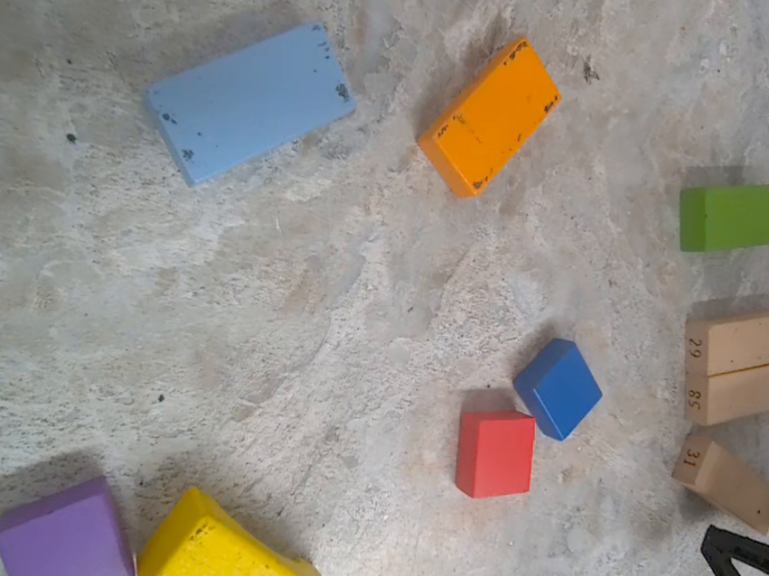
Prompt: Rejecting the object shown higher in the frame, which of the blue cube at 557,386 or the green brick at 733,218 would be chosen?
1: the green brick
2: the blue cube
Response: 2

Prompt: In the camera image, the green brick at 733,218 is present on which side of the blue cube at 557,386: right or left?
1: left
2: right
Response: 2

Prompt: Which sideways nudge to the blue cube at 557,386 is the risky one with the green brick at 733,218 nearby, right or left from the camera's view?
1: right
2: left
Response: 1

